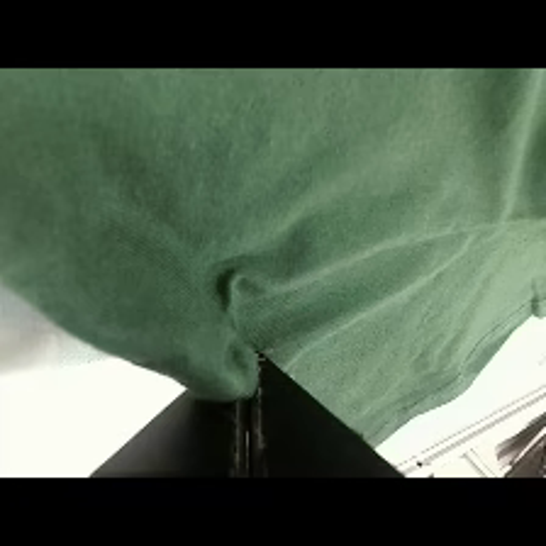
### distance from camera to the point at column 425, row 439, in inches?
15.9in

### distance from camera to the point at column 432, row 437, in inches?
16.1in

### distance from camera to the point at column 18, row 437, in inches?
6.1in

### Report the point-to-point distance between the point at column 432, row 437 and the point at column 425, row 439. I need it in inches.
0.3in

